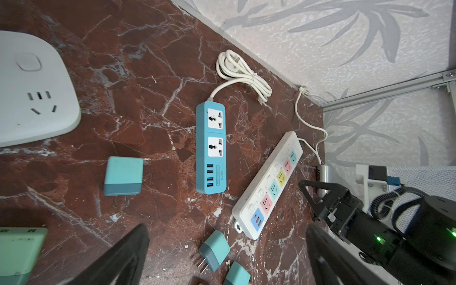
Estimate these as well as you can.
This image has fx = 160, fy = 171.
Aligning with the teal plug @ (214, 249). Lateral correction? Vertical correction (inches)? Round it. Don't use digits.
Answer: Left one inch; down eight inches.
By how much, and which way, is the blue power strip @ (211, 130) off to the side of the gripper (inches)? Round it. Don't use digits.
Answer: Left one inch.
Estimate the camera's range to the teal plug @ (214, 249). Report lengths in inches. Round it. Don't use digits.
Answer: Eleven inches.
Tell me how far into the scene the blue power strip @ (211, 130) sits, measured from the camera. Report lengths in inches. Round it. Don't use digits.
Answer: Twelve inches.
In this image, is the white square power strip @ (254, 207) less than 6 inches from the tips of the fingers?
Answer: No.
